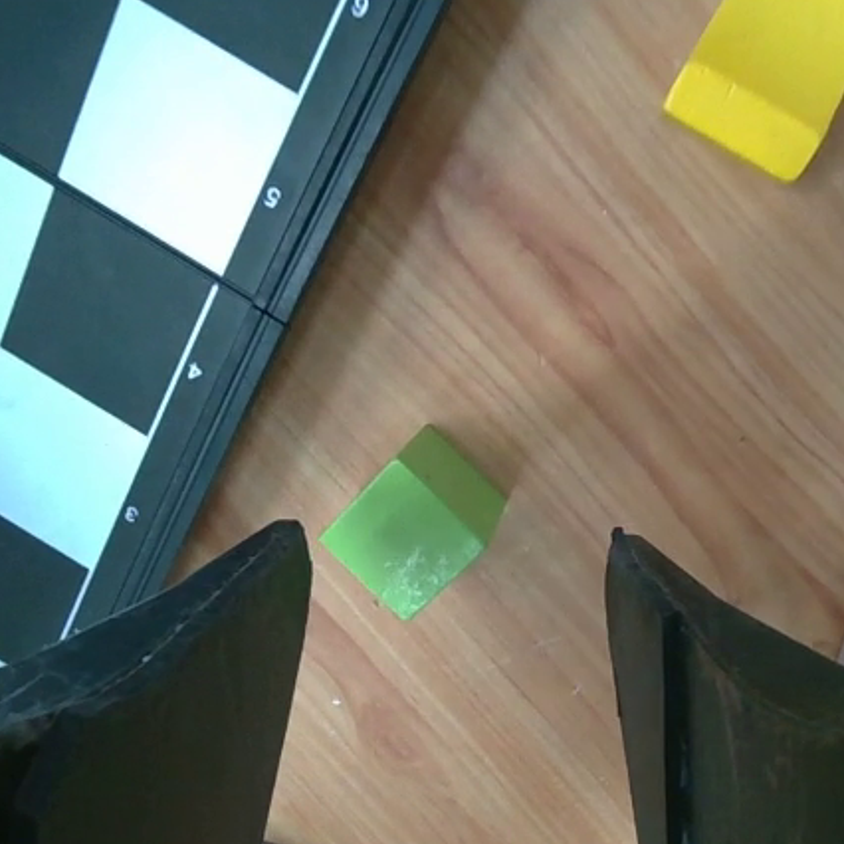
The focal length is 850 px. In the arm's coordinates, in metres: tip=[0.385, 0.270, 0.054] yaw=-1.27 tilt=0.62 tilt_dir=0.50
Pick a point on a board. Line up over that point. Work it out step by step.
Board: at (8, 173)
Where the gripper would land: (468, 512)
Gap right in the image: about -0.101 m
Gap up in the image: about 0.066 m
Image right, in the arm's axes = (cos(yaw), sin(yaw)) = (cos(-1.27), sin(-1.27)) = (0.296, -0.955)
Image up, in the arm's axes = (-sin(yaw), cos(yaw)) = (0.955, 0.296)
Move = gap right * image right + gap up * image up = -0.101 * (0.296, -0.955) + 0.066 * (0.955, 0.296) = (0.033, 0.116) m
Goal = tip + move = (0.385, 0.270) + (0.033, 0.116) = (0.418, 0.386) m
Length of the move = sqrt(0.033^2 + 0.116^2) = 0.121 m
Lined up to begin with (within 0.02 m)? 0.121 >= 0.02, so no
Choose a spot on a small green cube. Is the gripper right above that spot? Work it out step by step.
Small green cube: at (411, 533)
Where the gripper would land: (468, 512)
Gap right in the image: about -0.012 m
Gap up in the image: about -0.004 m
Image right, in the arm's axes = (cos(yaw), sin(yaw)) = (cos(-1.27), sin(-1.27)) = (0.296, -0.955)
Image up, in the arm's axes = (-sin(yaw), cos(yaw)) = (0.955, 0.296)
Move = gap right * image right + gap up * image up = -0.012 * (0.296, -0.955) + (-0.004) * (0.955, 0.296) = (-0.007, 0.010) m
Goal = tip + move = (0.385, 0.270) + (-0.007, 0.010) = (0.378, 0.280) m
Length of the move = sqrt((-0.007)^2 + 0.010^2) = 0.012 m
Lined up (within 0.02 m)? 0.012 < 0.02, so yes
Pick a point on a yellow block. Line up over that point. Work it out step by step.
Yellow block: at (801, 18)
Where the gripper would land: (468, 512)
Gap right in the image: about 0.056 m
Gap up in the image: about 0.085 m
Image right, in the arm's axes = (cos(yaw), sin(yaw)) = (cos(-1.27), sin(-1.27)) = (0.296, -0.955)
Image up, in the arm's axes = (-sin(yaw), cos(yaw)) = (0.955, 0.296)
Move = gap right * image right + gap up * image up = 0.056 * (0.296, -0.955) + 0.085 * (0.955, 0.296) = (0.098, -0.028) m
Goal = tip + move = (0.385, 0.270) + (0.098, -0.028) = (0.483, 0.242) m
Length of the move = sqrt(0.098^2 + (-0.028)^2) = 0.102 m
Lined up to begin with (within 0.02 m)? 0.102 >= 0.02, so no
